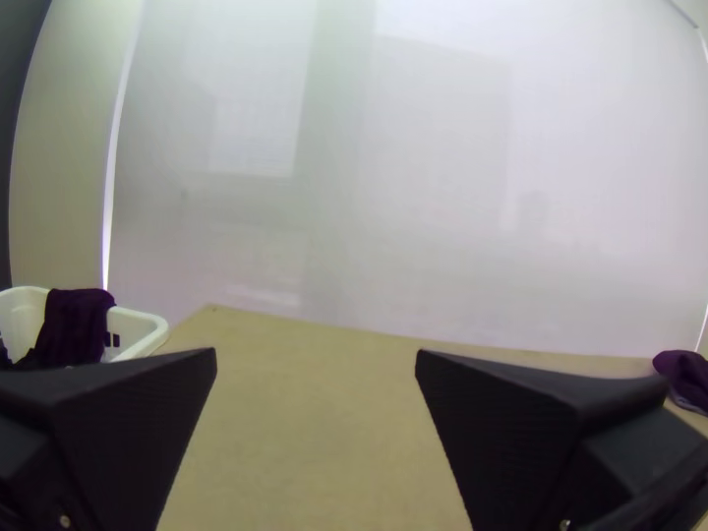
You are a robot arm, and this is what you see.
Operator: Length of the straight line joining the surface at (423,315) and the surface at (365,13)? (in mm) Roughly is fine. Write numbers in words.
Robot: Six hundred fifty-one millimetres.
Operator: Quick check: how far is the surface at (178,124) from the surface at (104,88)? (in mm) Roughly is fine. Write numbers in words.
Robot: Two hundred eighty-six millimetres.
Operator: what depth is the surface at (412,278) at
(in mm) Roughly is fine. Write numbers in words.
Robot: Six hundred seventy-nine millimetres.
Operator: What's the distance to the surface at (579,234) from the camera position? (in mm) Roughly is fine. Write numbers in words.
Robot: Six hundred forty-eight millimetres.
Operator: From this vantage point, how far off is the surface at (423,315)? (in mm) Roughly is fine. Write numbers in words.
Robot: Six hundred ninety-four millimetres.
